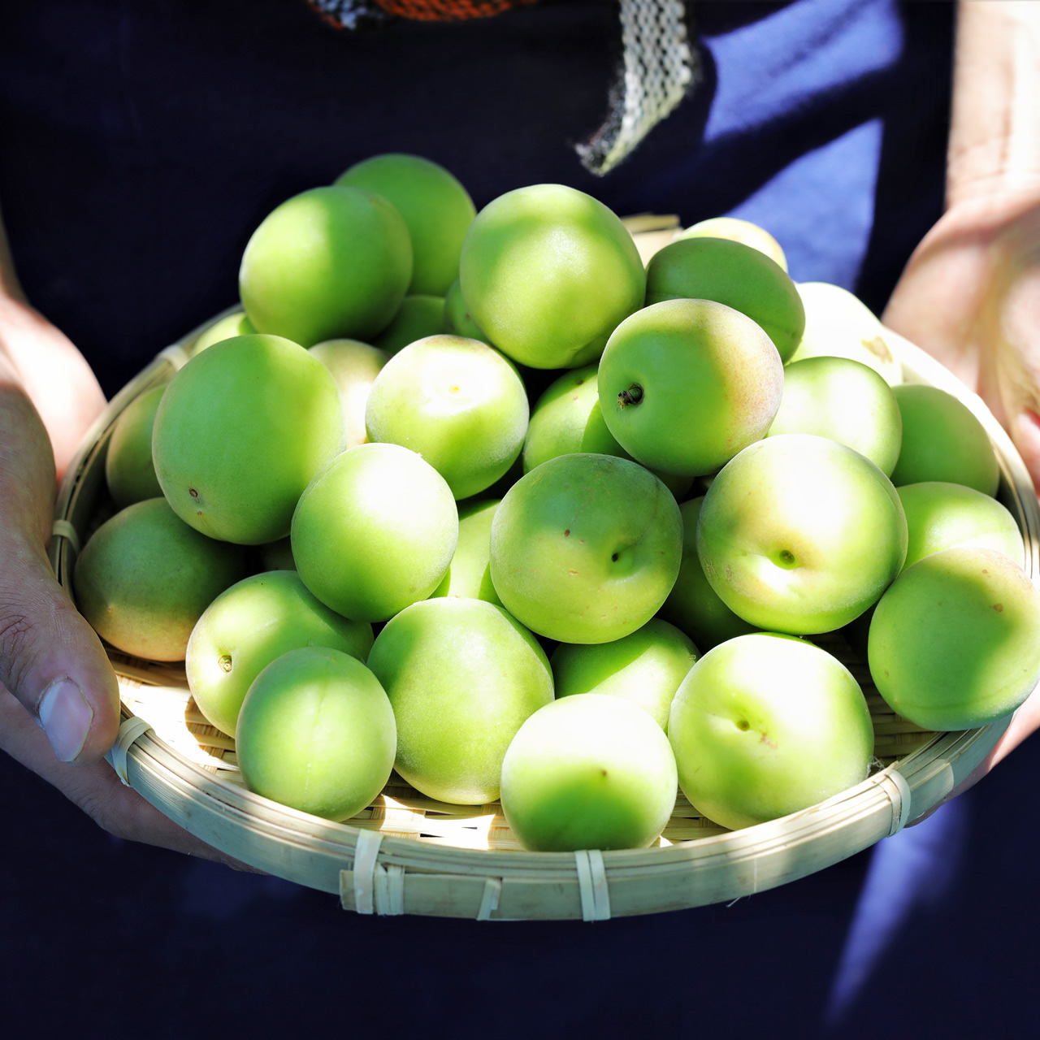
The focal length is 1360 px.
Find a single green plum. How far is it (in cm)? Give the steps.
Location: (768, 730)
Edges: (676, 757), (865, 701)
Size in the image = sqrt((865 - 676)**2 + (757 - 701)**2) = 197 px
Physical size ~ 3.7 cm
Depth = focal length * physical size / size in the image = 1360 * 3.7 / 197 = 25.5 cm
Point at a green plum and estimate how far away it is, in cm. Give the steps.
Location: (245, 437)
Edges: (201, 530), (289, 341)
Size in the image = sqrt((289 - 201)**2 + (530 - 341)**2) = 208 px
Physical size ~ 4.3 cm
Depth = focal length * physical size / size in the image = 1360 * 4.3 / 208 = 28.1 cm
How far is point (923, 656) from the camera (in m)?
0.258
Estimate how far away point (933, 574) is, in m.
0.263
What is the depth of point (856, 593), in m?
0.264
